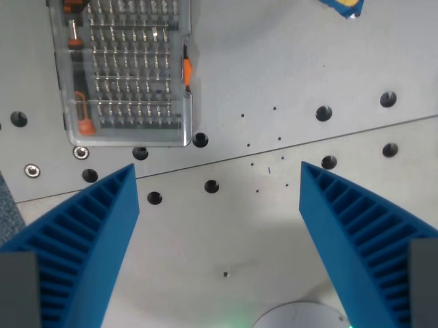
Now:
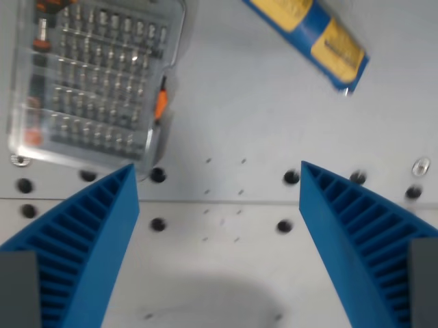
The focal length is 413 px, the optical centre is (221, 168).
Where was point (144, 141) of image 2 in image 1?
[181, 110]
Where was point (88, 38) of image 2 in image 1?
[112, 27]
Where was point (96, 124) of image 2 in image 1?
[136, 104]
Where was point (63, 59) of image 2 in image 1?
[96, 51]
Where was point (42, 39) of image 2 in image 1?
[74, 38]
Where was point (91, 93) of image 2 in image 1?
[125, 77]
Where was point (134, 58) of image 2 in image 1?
[155, 34]
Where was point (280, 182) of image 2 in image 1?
[315, 121]
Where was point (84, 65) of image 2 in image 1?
[114, 52]
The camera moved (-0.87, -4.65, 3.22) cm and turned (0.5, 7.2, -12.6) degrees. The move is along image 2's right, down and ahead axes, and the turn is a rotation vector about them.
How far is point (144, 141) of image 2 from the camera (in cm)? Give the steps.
Match in image 1: (181, 110)
Lens distortion: small
With the camera's turn undone = (181, 110) rotated by (-0.5, -7.2, 12.6) degrees = (142, 99)
Disparity in y = 99 - 141 = -42 px
Pixels from centre = 99 - 168 = -69 px
Depth = (focal length · move down - pixels from centre · move ahead) / disparity = (413 · (-4.65) - (-69) · 3.22) / (-42) = (-1920.45 - (-222.18)) / (-42) = -1698.27 / (-42) = 40.4 cm
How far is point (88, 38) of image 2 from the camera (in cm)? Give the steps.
Match in image 1: (112, 27)
Lens distortion: small
With the camera's turn undone = (112, 27) rotated by (-0.5, -7.2, 12.6) degrees = (90, -1)
Disparity in y = -1 - 38 = -39 px
Pixels from centre = -1 - 168 = -169 px
Depth = (focal length · move down - pixels from centre · move ahead) / disparity = (413 · (-4.65) - (-169) · 3.22) / (-39) = (-1920.45 - (-544.18)) / (-39) = -1376.27 / (-39) = 35.3 cm
